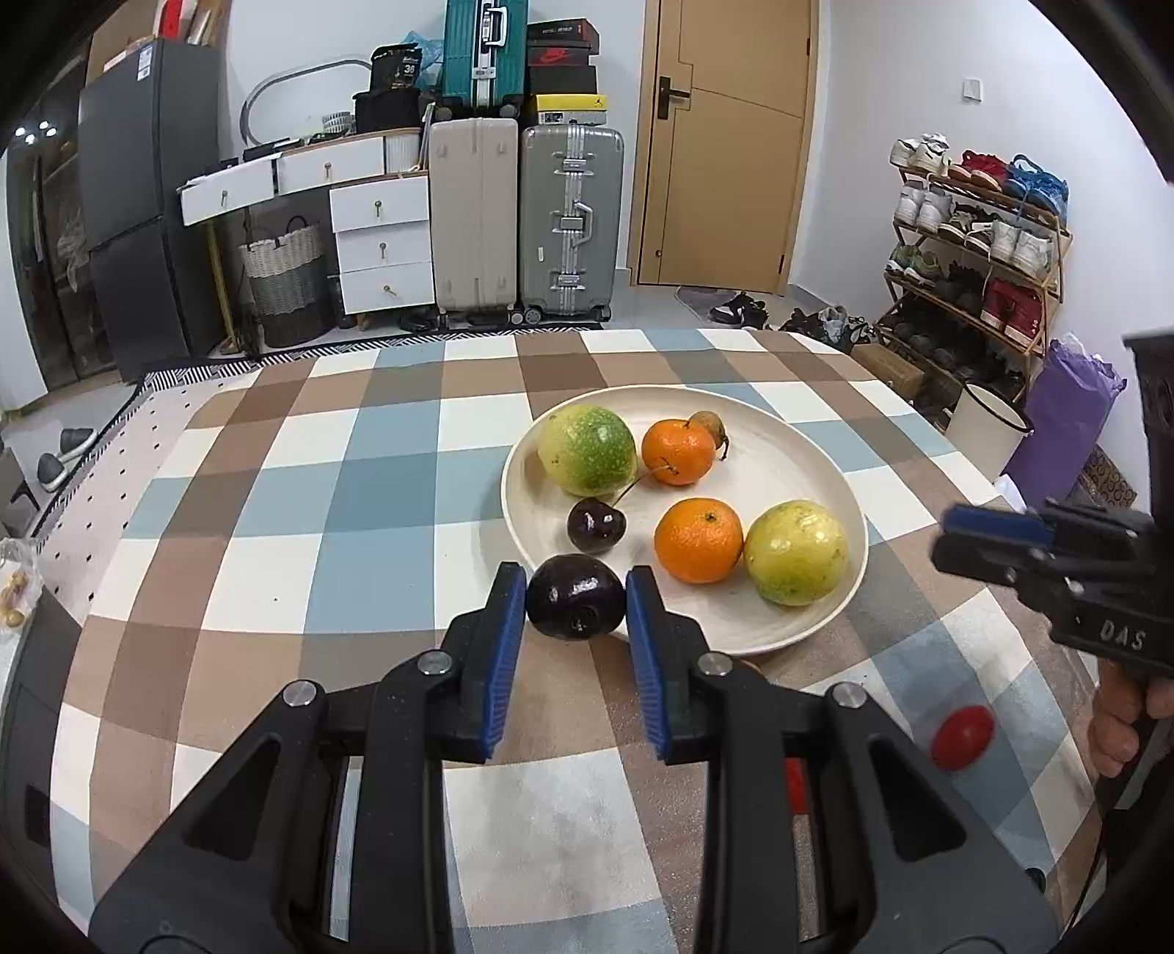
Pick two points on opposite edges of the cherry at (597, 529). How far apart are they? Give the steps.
Actual size ≈ 2.7 cm
Edge pixels: (569, 515), (619, 540)
Size in pixels = √((619 − 569)² + (540 − 515)²) = 56 px
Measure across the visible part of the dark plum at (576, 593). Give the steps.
Actual size ≈ 2.4 cm
Edge pixels: (576, 553), (576, 640)
Size in pixels = 640 − 553 = 87 px
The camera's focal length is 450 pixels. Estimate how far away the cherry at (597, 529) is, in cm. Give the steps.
Depth = focal length × actual size ÷ size in pixels = 450 × 2.7 ÷ 56 = 21.7 cm
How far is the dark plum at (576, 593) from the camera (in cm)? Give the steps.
Depth = focal length × actual size ÷ size in pixels = 450 × 2.4 ÷ 87 = 12.4 cm
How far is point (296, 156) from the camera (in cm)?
108.3
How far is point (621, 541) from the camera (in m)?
0.227
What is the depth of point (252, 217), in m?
1.318
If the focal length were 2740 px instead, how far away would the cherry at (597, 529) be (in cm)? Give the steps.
Depth = focal length × actual size ÷ size in pixels = 2740 × 2.7 ÷ 56 = 132.1 cm
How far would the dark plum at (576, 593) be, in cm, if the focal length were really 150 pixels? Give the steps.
Depth = focal length × actual size ÷ size in pixels = 150 × 2.4 ÷ 87 = 4.1 cm
